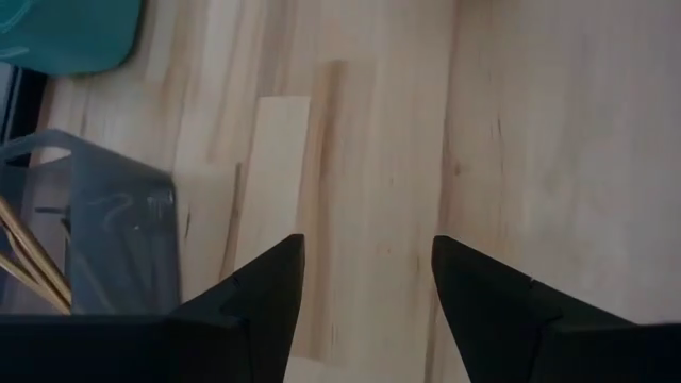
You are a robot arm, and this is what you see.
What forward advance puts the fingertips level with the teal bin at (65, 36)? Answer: 18.2 centimeters.
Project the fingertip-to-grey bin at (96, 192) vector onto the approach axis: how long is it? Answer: 9.6 centimeters.
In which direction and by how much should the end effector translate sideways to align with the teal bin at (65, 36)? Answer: Left by 21.8 centimeters.
